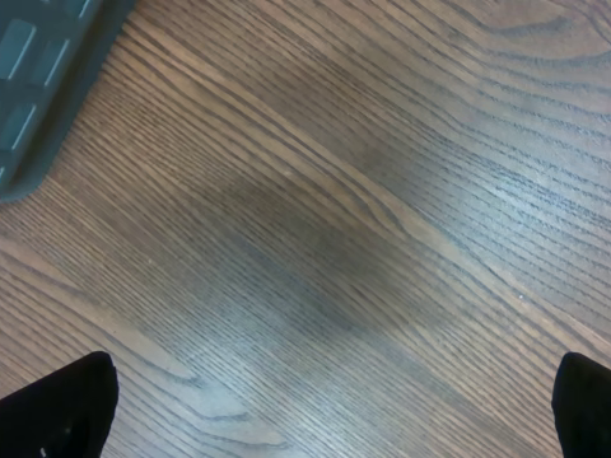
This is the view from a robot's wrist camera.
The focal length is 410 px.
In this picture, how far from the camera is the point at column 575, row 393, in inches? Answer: 3 inches.
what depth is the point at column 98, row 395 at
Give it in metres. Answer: 0.09 metres.
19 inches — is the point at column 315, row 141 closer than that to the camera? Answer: Yes.
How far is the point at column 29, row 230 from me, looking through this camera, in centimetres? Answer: 27 centimetres.
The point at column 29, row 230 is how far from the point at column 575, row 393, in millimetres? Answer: 299 millimetres.
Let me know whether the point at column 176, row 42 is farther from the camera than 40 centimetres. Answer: No.
